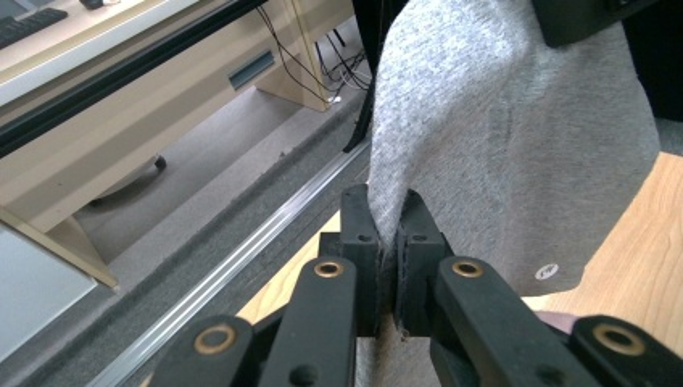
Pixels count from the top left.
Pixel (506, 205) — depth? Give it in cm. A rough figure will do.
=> 17 cm
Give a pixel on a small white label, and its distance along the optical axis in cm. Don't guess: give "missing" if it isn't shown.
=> (545, 271), 21 cm
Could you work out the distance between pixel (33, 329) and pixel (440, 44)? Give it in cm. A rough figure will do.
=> 151 cm
